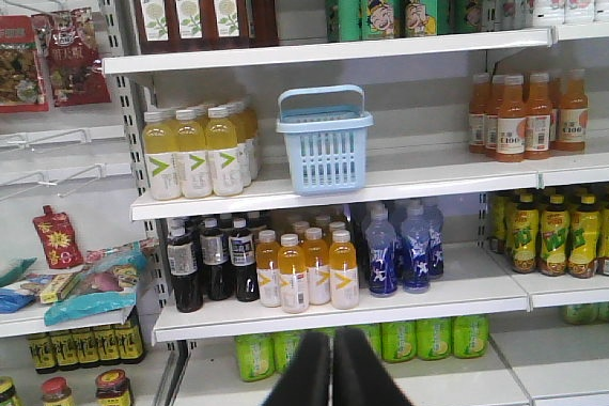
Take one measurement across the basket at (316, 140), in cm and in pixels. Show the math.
Real span ≈ 16.2 cm
Edge pixels: (285, 143), (365, 137)
Span in pixels = √((365 - 285)² + (143 - 137)²) = 80 px
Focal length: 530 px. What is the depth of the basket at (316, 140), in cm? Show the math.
Distance from the camera = focal length × real span / span in pixels = 530 × 16.2 / 80 = 107.3 cm
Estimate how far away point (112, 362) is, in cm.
155.4
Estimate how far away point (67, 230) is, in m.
1.459
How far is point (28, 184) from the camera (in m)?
1.407
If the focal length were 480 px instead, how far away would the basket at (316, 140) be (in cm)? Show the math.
Distance from the camera = focal length × real span / span in pixels = 480 × 16.2 / 80 = 97.2 cm
